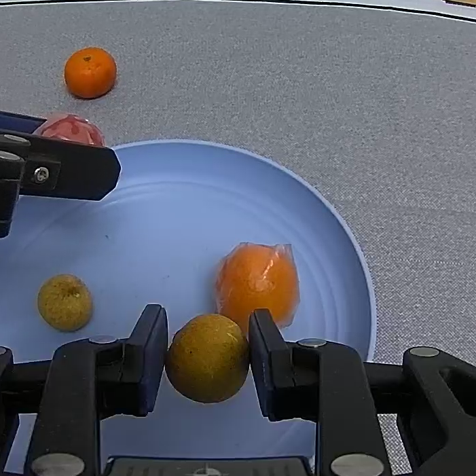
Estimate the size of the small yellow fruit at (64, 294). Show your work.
True span ≈ 2.8 cm
Endpoints: (64, 273), (64, 332)
Apparent span = 332 - 273 = 59 px
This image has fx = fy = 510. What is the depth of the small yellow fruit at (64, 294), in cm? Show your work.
Distance = focal length * true span / apparent span = 510 * 2.8 / 59 = 24.2 cm
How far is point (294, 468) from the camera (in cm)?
5.8
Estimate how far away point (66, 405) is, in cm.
7.3
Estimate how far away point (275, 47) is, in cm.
37.4
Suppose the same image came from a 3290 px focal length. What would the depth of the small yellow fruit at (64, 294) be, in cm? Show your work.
Distance = focal length * true span / apparent span = 3290 * 2.8 / 59 = 156.1 cm
